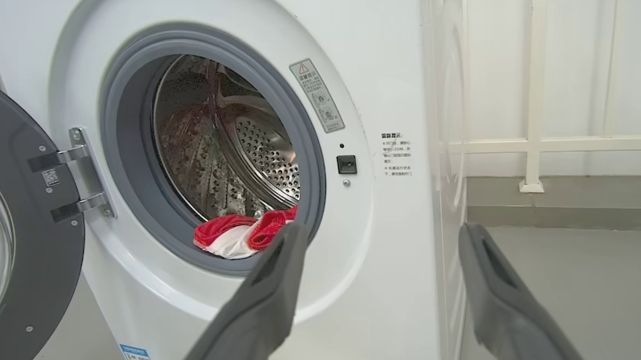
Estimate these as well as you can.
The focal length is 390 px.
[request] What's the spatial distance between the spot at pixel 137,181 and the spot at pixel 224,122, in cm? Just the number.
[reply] 38.2
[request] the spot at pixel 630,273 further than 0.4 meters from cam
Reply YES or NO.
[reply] YES.
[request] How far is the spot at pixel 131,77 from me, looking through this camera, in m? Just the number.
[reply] 0.541
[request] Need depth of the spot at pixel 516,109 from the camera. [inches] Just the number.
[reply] 51.2
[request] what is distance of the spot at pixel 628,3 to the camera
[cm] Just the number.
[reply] 109.2
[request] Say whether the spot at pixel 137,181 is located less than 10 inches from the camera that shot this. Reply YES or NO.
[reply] NO.
